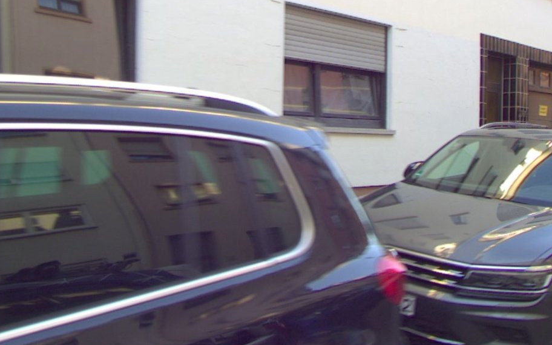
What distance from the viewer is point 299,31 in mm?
7274

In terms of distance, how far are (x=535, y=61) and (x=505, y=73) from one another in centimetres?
113

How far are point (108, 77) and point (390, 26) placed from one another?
7.27 meters

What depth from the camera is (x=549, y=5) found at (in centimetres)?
1172

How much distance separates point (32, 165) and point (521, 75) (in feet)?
35.8

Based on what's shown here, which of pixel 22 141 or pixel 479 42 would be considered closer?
pixel 22 141

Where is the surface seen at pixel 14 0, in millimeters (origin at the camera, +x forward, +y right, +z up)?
(8386, -3766, 2386)

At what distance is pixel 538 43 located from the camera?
11.4m

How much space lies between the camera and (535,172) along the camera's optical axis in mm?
6644

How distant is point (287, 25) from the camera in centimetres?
714

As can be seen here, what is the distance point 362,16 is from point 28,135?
7.02 metres

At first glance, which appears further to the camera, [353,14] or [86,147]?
[353,14]

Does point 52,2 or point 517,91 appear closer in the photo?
point 52,2

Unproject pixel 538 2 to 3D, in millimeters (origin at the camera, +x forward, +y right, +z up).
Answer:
(11304, 4867, 3058)

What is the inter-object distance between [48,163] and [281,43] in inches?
226

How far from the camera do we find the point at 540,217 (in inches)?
151

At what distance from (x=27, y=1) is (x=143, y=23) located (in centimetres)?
370

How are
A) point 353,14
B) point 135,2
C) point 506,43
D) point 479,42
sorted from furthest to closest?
1. point 506,43
2. point 479,42
3. point 353,14
4. point 135,2

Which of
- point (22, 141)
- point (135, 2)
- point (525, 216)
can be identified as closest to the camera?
point (22, 141)

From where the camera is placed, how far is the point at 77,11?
9.02m

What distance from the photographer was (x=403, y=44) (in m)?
8.58

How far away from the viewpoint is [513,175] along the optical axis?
583 cm

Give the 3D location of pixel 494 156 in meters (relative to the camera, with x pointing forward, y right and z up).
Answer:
(5.95, 2.11, 0.15)
